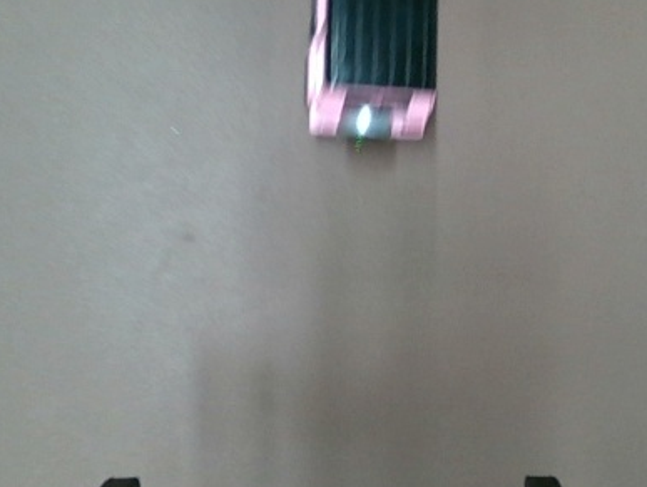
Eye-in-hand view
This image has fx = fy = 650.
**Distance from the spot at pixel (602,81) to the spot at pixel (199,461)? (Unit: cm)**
Somewhere around 24.7 centimeters.

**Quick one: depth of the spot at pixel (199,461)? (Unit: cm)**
27.8 centimeters.

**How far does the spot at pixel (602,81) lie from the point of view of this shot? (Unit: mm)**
Depth: 291 millimeters.

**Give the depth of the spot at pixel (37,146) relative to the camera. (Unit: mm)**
Somewhere near 279 millimeters.

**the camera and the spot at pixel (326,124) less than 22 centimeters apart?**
no

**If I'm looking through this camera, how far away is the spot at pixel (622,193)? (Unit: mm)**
About 290 millimeters.

